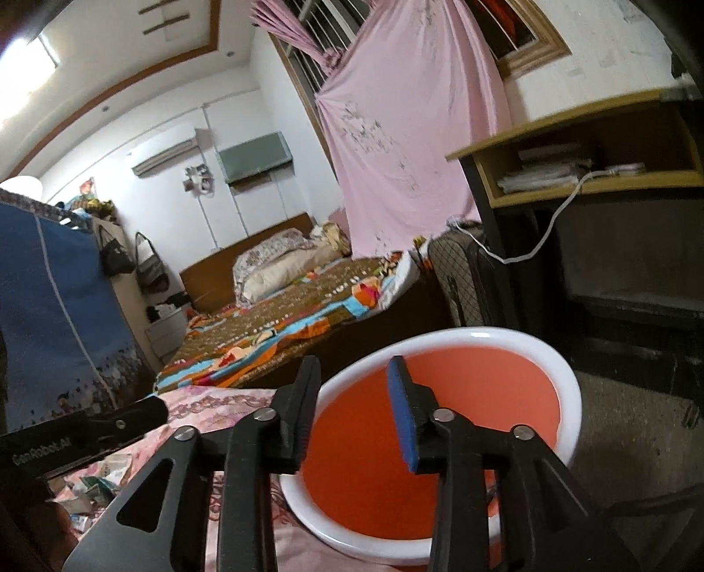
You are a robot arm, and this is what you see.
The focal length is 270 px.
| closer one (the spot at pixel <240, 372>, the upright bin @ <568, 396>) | The upright bin @ <568, 396>. |
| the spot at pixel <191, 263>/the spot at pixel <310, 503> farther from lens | The spot at pixel <191, 263>. |
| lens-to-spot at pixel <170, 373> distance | 2.9 ft. |
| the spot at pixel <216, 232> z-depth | 7.7 ft. |
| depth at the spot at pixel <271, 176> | 8.2 ft. |
